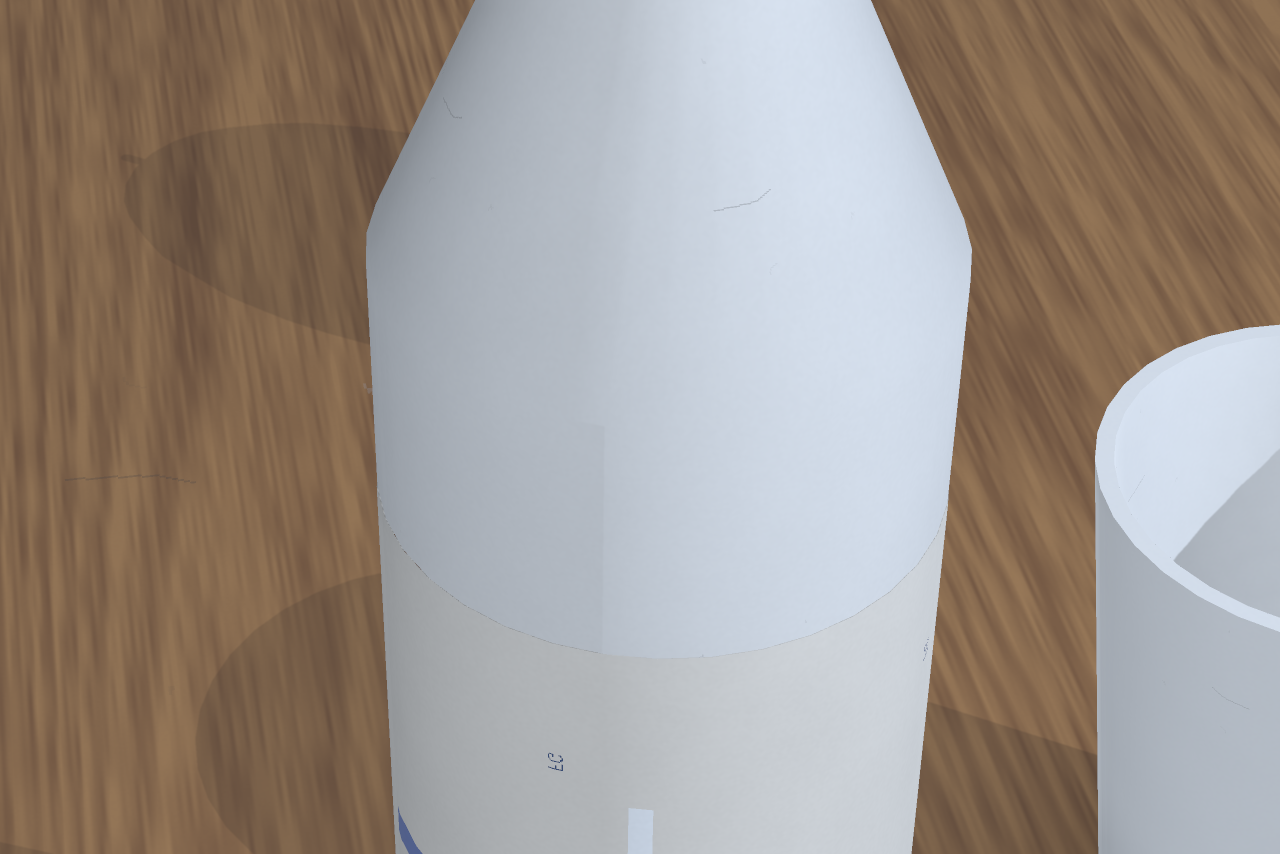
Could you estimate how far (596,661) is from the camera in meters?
0.369

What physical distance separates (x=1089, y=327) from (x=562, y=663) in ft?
1.071

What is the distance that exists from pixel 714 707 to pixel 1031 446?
0.279 metres

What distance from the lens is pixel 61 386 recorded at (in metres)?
0.651

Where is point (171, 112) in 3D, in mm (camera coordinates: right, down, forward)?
(-116, -78, 737)

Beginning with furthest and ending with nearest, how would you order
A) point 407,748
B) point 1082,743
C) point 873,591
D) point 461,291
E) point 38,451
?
point 38,451 > point 1082,743 > point 407,748 > point 873,591 > point 461,291

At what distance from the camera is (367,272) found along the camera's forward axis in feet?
1.212

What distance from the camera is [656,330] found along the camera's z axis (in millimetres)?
342

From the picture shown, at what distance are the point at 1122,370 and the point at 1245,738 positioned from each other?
21.0cm

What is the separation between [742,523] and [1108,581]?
0.441ft

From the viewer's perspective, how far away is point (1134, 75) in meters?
0.757

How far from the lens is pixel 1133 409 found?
0.486 meters

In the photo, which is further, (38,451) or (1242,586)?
(38,451)

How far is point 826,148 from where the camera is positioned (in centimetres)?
34.2

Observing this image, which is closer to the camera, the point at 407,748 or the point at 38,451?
the point at 407,748

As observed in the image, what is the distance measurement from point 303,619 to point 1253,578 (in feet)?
0.617

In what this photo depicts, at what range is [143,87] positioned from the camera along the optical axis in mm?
746

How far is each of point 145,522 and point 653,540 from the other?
28.0 centimetres

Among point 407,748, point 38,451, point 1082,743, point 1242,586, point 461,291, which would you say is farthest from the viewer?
point 38,451

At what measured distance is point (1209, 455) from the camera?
1.666 ft

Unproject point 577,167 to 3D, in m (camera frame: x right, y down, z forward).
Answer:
(-0.007, -0.029, 0.339)

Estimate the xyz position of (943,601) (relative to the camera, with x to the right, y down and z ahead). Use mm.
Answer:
(61, 35, 601)
